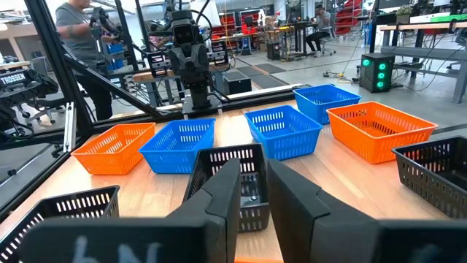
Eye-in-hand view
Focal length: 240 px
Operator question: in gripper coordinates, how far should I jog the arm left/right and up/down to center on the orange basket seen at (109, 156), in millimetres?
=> Left: 246mm; down: 146mm
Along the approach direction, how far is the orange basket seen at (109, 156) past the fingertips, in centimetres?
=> 30.6cm
